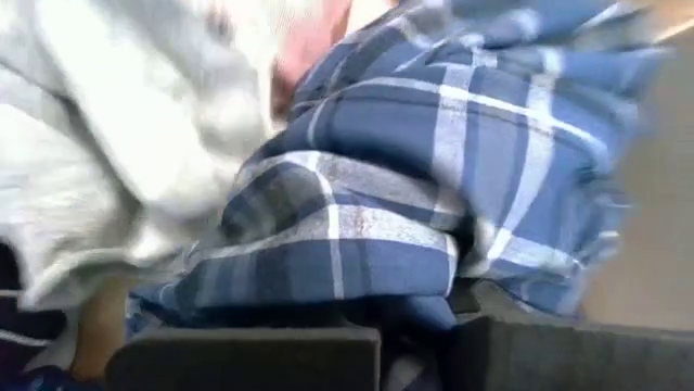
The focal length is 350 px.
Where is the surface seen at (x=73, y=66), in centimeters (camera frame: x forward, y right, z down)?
(15.6, -12.5, -5.9)

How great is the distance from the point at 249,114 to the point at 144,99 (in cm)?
5.1

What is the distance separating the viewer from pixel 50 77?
0.162 m

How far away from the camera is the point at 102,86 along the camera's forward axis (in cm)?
16.2

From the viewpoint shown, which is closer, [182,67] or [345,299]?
[345,299]

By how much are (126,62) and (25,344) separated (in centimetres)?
14.2

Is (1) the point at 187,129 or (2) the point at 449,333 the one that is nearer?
(2) the point at 449,333

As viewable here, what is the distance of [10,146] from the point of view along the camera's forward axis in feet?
0.519

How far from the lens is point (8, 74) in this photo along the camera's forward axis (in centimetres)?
15.8

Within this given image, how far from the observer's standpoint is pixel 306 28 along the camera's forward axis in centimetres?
21.2

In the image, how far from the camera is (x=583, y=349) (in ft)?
0.117

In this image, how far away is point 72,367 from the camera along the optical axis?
0.169 metres

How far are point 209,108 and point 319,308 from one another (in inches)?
6.08

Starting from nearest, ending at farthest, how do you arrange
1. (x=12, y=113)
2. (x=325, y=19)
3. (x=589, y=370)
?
(x=589, y=370) < (x=12, y=113) < (x=325, y=19)

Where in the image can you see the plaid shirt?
(435, 206)

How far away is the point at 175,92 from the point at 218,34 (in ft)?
0.124

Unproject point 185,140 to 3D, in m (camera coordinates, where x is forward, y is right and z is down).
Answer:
(0.180, -0.085, -0.029)

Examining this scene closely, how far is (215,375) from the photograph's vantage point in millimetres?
35
